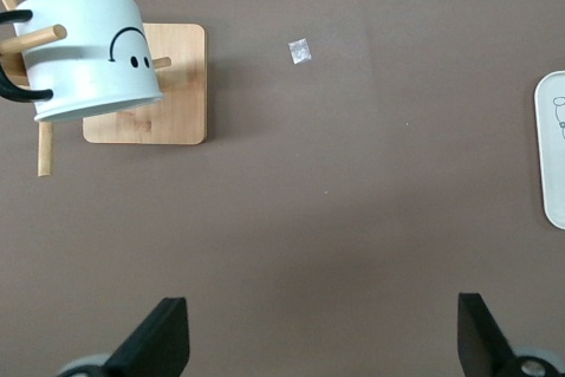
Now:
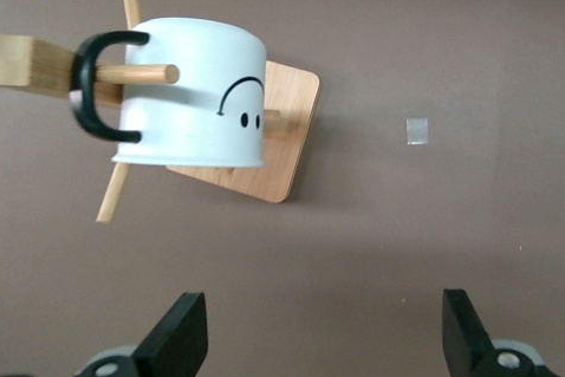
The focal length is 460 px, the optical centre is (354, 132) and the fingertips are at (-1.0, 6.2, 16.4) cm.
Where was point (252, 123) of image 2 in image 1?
[142, 63]
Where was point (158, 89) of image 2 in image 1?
[54, 51]
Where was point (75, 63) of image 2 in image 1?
out of view
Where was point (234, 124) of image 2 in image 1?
[127, 66]
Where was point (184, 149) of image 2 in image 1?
[90, 93]
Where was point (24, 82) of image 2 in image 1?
out of view
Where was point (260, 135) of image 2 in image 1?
[152, 72]
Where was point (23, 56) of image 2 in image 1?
out of view
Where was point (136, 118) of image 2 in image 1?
[43, 80]
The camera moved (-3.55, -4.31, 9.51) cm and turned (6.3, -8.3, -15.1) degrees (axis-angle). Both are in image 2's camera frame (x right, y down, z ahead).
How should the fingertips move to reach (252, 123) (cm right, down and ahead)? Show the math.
Same point in image 1: (142, 63)
Lens distortion: small
Without the rotation = (142, 63) rotated by (-6.3, 8.3, 15.1) degrees = (237, 75)
Disparity in y = 75 - 123 = -48 px
Pixels from centre = 75 - 132 = -57 px
Depth = (focal length * move down - pixels from centre * move ahead) / disparity = (460 * (-4.31) - (-57) * 9.51) / (-48) = (-1982.6 - (-542.07)) / (-48) = -1440.53 / (-48) = 30.0 cm
Right of the camera = (x - centre x) * depth / focal length = (252 - 354) * 30.0 / 460 = -6.7 cm
Down from the camera = (y - centre y) * depth / focal length = (123 - 132) * 30.0 / 460 = -0.6 cm
Offset = (right, down, depth) - fingertips = (-6.7, -0.6, 30.0) - (-1.0, 6.2, 16.4) = (-5.7, -6.8, 13.6) cm
If I closed now, would that point be between the fingertips? no
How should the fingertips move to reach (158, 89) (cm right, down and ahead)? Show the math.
Same point in image 1: (54, 51)
Lens distortion: small
Without the rotation = (54, 51) rotated by (-6.3, 8.3, 15.1) degrees = (167, 46)
Disparity in y = 46 - 89 = -43 px
Pixels from centre = 46 - 132 = -86 px
Depth = (focal length * move down - pixels from centre * move ahead) / disparity = (460 * (-4.31) - (-86) * 9.51) / (-43) = (-1982.6 - (-817.86)) / (-43) = -1164.74 / (-43) = 27.1 cm
Right of the camera = (x - centre x) * depth / focal length = (158 - 354) * 27.1 / 460 = -11.5 cm
Down from the camera = (y - centre y) * depth / focal length = (89 - 132) * 27.1 / 460 = -2.5 cm
Offset = (right, down, depth) - fingertips = (-11.5, -2.5, 27.1) - (-1.0, 6.2, 16.4) = (-10.5, -8.7, 10.7) cm
If I closed now, would that point be between the fingertips? no
